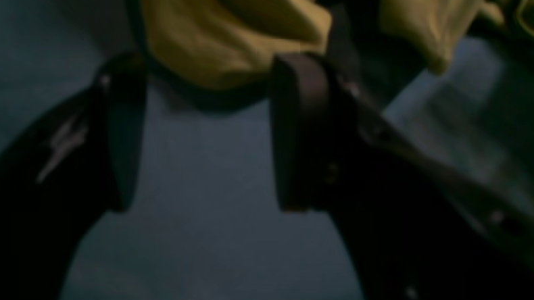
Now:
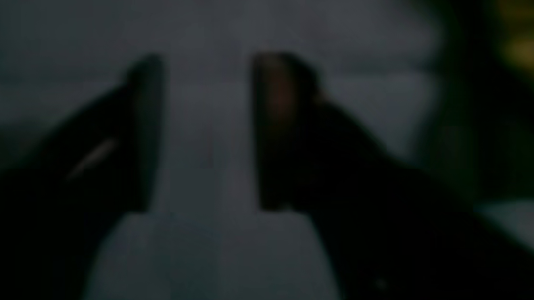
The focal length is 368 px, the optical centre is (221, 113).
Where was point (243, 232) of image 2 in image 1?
[149, 175]
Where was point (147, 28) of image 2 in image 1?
[66, 51]
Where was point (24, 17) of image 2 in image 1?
out of view
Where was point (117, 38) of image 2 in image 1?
[45, 60]
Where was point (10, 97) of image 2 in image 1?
out of view
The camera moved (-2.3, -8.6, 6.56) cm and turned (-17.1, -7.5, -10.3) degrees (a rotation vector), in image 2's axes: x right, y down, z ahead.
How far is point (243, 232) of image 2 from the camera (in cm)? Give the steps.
Match in image 1: (149, 175)
Lens distortion: small
With the camera's turn undone = (149, 175) rotated by (17.1, 7.5, 10.3) degrees = (198, 55)
Parallax in y = 55 - 232 = -177 px
Pixels from centre = 55 - 113 = -58 px
Depth = (focal length * move down - pixels from centre * move ahead) / parallax = (368 * (-8.6) - (-58) * 6.56) / (-177) = (-3164.8 - (-380.48)) / (-177) = -2784.32 / (-177) = 15.7 cm
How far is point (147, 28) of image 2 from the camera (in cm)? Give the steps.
Match in image 1: (66, 51)
Lens distortion: small
With the camera's turn undone = (66, 51) rotated by (17.1, 7.5, 10.3) degrees = (131, -91)
Parallax in y = -91 - 28 = -119 px
Pixels from centre = -91 - 113 = -204 px
Depth = (focal length * move down - pixels from centre * move ahead) / parallax = (368 * (-8.6) - (-204) * 6.56) / (-119) = (-3164.8 - (-1338.24)) / (-119) = -1826.56 / (-119) = 15.3 cm
